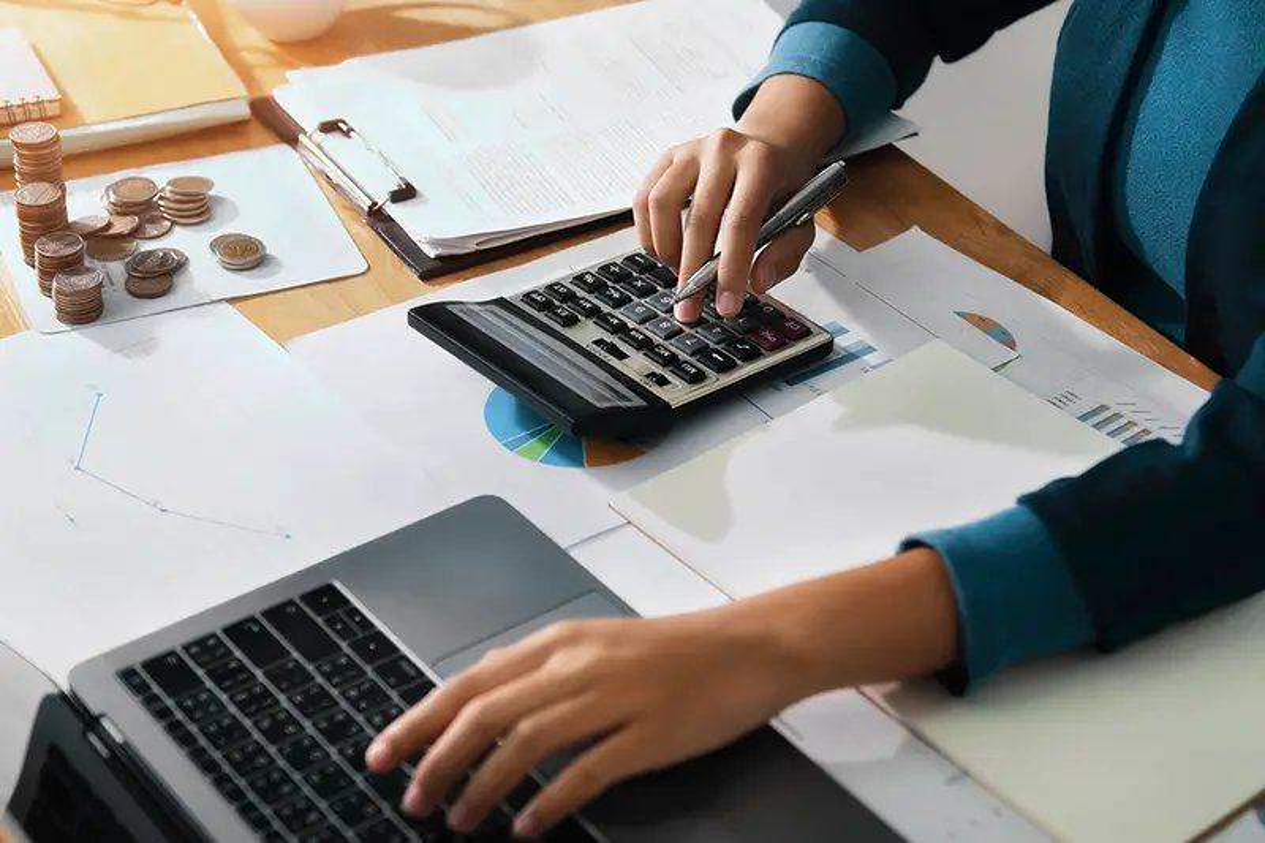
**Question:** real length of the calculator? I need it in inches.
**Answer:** Approx. 7.1 in

